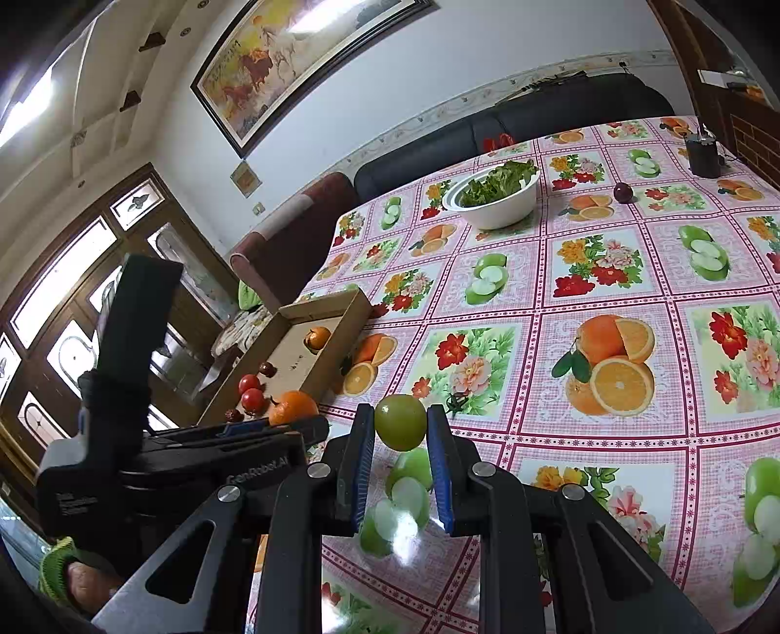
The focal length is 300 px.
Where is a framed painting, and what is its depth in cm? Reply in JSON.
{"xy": [244, 106], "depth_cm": 156.6}
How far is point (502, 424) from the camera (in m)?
0.190
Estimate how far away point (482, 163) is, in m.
0.482
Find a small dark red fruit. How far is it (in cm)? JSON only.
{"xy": [624, 194], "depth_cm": 26.1}
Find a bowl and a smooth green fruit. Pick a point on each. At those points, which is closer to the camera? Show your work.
Bowl: at (510, 210), depth: about 33.4 cm
Smooth green fruit: at (399, 414), depth: about 11.5 cm
Comparison: 11.5 < 33.4
Answer: smooth green fruit
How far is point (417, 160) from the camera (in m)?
1.412
